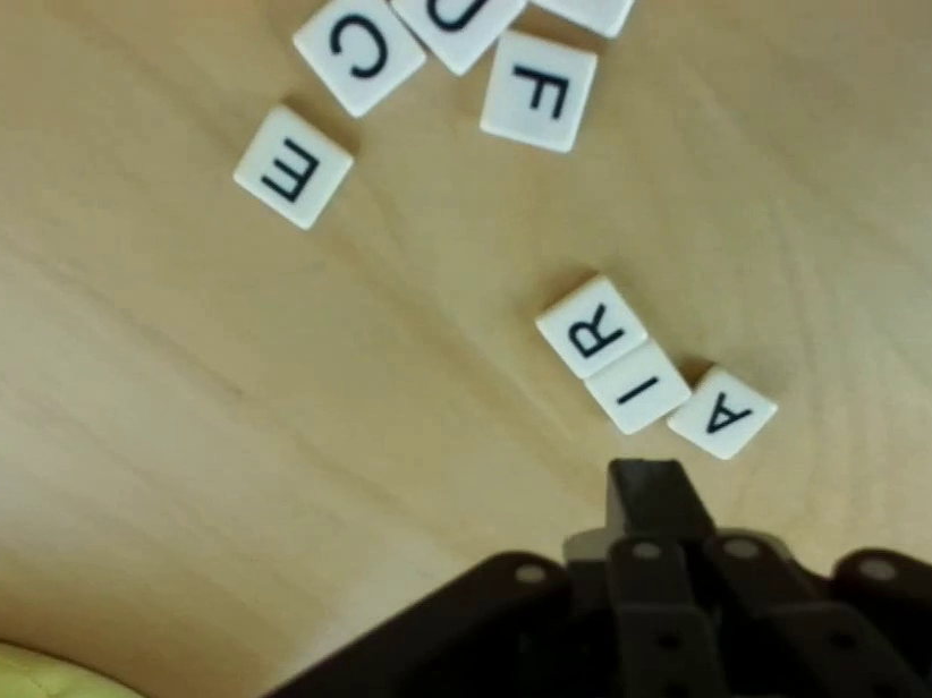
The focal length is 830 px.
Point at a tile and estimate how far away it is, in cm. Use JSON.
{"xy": [291, 168], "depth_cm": 17.0}
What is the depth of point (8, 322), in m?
0.19
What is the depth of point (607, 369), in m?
0.19
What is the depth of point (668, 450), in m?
0.20
